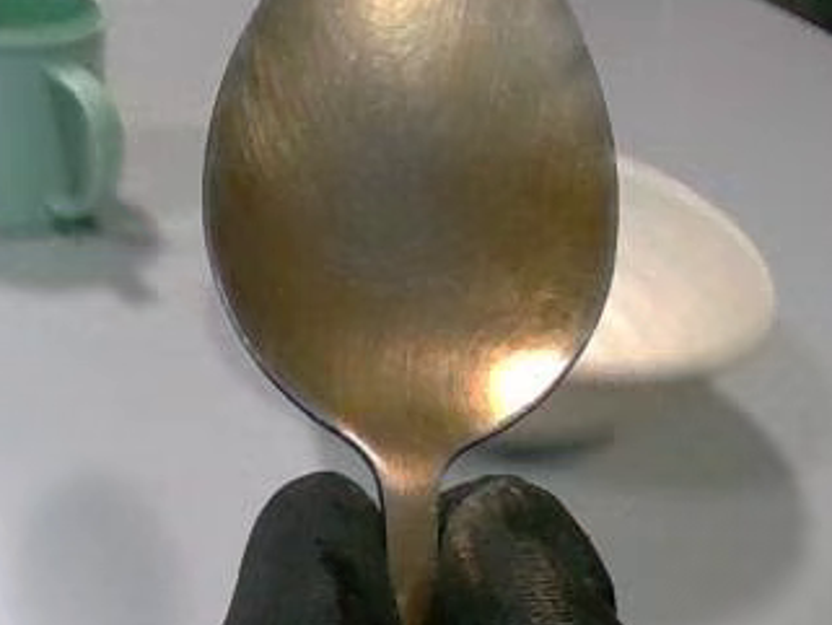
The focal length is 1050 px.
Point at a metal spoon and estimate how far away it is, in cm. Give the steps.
Location: (410, 143)
Endpoints: (241, 333), (602, 98)
Apparent size = √((602 - 241)² + (333 - 98)²) = 431 px
Real size ≈ 4.8 cm
Depth = focal length × real size / apparent size = 1050 × 4.8 / 431 = 11.7 cm
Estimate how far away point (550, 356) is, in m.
0.117
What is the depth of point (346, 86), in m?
0.115
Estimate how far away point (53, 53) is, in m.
0.374
